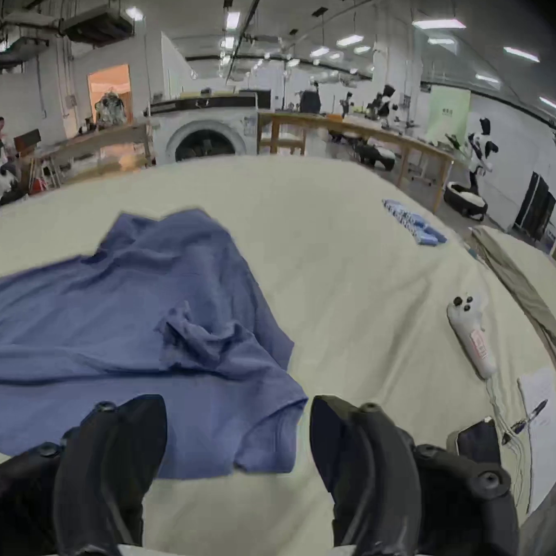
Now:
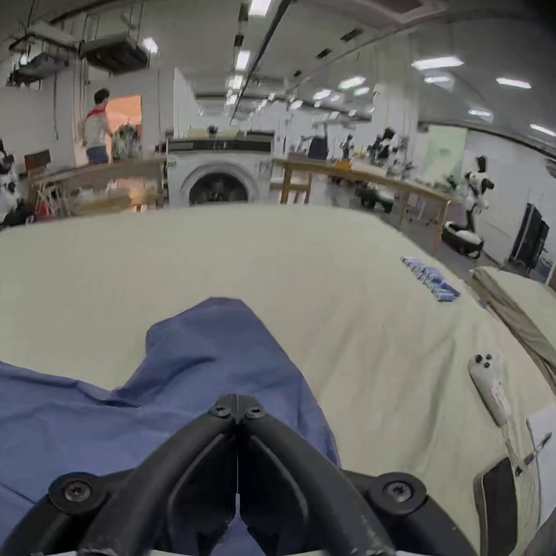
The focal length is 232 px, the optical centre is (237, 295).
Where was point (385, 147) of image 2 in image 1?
[385, 104]
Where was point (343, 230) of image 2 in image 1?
[324, 177]
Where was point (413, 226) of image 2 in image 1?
[414, 184]
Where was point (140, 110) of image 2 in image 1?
[128, 78]
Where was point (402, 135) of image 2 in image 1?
[404, 93]
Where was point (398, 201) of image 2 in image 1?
[399, 159]
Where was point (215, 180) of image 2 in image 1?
[203, 139]
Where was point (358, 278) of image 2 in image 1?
[328, 217]
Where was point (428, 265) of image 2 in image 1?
[412, 210]
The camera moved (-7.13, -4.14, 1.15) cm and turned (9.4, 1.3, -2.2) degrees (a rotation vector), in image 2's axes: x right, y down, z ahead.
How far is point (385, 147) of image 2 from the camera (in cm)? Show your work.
Match in image 1: (385, 104)
Lens distortion: too large to triangulate
Depth ≈ 282.9 cm
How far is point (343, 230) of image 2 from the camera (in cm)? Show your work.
Match in image 1: (324, 177)
Lens distortion: too large to triangulate
Depth ≈ 66.1 cm
